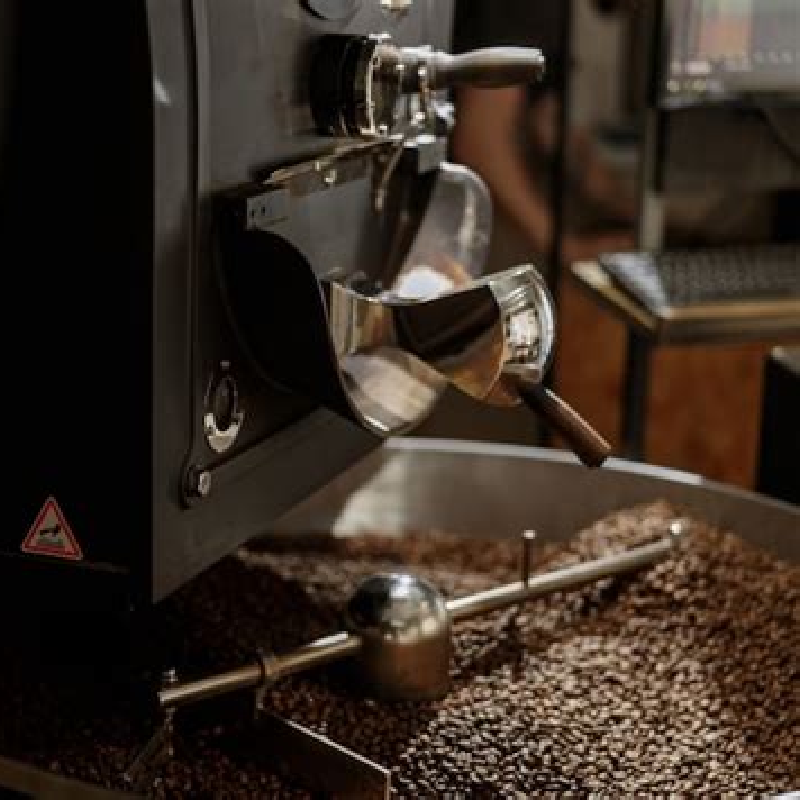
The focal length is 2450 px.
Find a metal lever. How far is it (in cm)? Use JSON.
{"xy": [401, 75], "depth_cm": 216.0}
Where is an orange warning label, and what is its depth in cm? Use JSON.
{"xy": [52, 535], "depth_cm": 202.8}
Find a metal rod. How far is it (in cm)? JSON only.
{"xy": [455, 607], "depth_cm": 228.8}
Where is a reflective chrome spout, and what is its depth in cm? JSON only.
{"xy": [452, 351], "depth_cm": 211.1}
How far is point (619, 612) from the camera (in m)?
2.422
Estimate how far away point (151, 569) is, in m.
1.975
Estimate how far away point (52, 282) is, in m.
1.968
